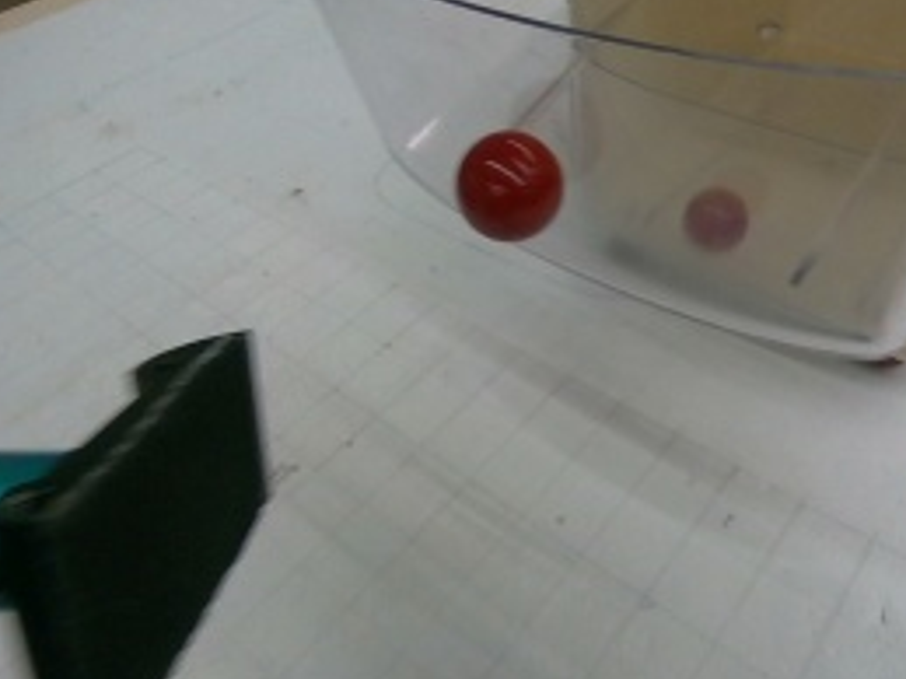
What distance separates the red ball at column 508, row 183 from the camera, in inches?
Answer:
Somewhere near 4.6 in.
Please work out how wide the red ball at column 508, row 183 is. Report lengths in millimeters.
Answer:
About 16 mm, judging by the image.
